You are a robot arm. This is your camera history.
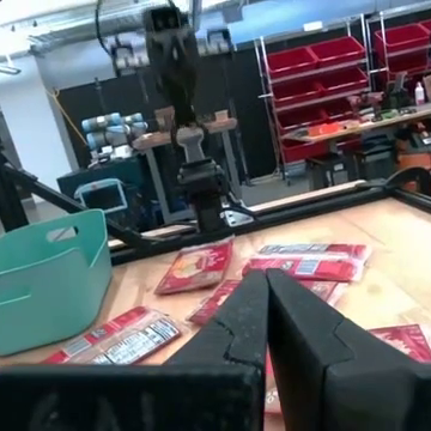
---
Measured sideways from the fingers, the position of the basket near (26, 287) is 253 millimetres left.
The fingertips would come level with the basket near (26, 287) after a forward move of 313 millimetres.
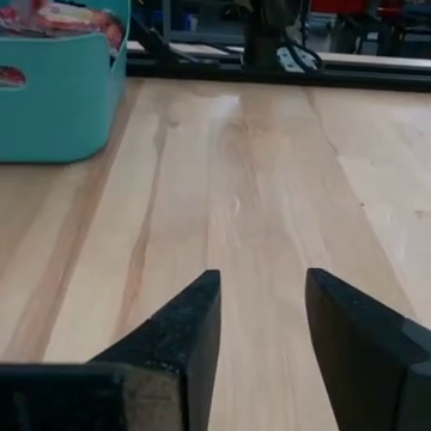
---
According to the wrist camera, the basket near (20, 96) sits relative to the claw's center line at 38 millimetres up.
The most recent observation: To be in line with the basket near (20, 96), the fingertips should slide 177 millimetres left.
